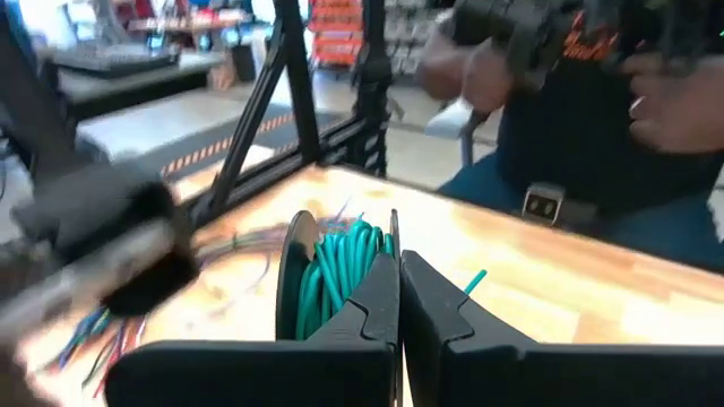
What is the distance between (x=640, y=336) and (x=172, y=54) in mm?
979

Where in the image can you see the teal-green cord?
(335, 275)

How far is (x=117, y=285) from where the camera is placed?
12.4cm

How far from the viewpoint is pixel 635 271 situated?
16.76 inches

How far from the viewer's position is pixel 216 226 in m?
0.563

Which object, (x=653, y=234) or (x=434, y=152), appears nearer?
(x=653, y=234)

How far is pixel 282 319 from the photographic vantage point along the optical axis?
0.359 ft

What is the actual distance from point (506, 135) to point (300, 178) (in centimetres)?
44.9

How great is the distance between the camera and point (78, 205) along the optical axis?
114mm

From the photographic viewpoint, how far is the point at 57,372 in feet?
1.175

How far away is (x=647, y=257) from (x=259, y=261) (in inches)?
19.20

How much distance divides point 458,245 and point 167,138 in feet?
9.350

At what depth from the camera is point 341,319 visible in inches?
2.58

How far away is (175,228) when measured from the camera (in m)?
0.125

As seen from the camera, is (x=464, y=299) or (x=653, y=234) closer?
(x=464, y=299)

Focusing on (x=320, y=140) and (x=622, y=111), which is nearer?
(x=622, y=111)

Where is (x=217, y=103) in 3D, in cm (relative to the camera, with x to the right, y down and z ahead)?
(-141.6, -99.8, 351.0)

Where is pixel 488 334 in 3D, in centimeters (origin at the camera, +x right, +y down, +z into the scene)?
(2.0, 2.1, 6.0)
